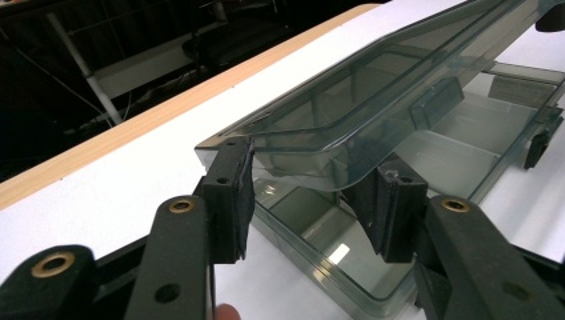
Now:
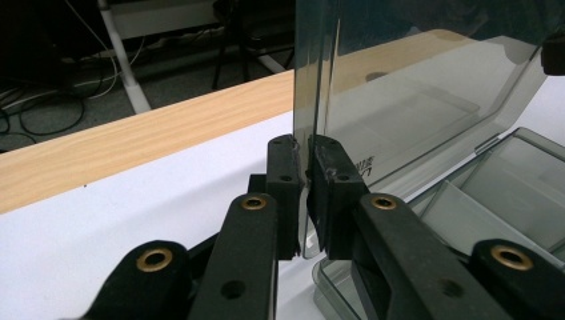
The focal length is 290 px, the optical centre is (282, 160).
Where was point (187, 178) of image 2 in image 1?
[138, 155]
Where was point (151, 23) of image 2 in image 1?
[133, 78]
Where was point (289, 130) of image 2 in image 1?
[220, 104]
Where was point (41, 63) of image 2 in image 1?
[46, 138]
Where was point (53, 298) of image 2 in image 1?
[41, 246]
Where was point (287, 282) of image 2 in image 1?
hidden
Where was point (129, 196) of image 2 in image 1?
[95, 176]
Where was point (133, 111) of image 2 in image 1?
hidden
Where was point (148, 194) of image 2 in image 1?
[109, 171]
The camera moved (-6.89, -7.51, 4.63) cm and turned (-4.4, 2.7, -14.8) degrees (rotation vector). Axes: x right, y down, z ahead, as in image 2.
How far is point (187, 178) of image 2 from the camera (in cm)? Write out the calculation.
Same point in image 1: (138, 155)
Lens distortion: small
Corrected for the turn = (138, 155) rotated by (4.4, -2.7, 14.8) degrees = (128, 93)
Shift in y = 93 - 178 = -85 px
Pixels from centre = 93 - 160 = -67 px
Depth = (focal length * move down - pixels from centre * move ahead) / shift = (290 * (-7.51) - (-67) * 4.63) / (-85) = (-2177.9 - (-310.21)) / (-85) = -1867.69 / (-85) = 22.0 cm
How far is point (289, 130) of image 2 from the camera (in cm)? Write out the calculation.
Same point in image 1: (220, 104)
Lens distortion: small
Corrected for the turn = (220, 104) rotated by (4.4, -2.7, 14.8) degrees = (224, 64)
Shift in y = 64 - 130 = -66 px
Pixels from centre = 64 - 160 = -96 px
Depth = (focal length * move down - pixels from centre * move ahead) / shift = (290 * (-7.51) - (-96) * 4.63) / (-66) = (-2177.9 - (-444.48)) / (-66) = -1733.42 / (-66) = 26.3 cm
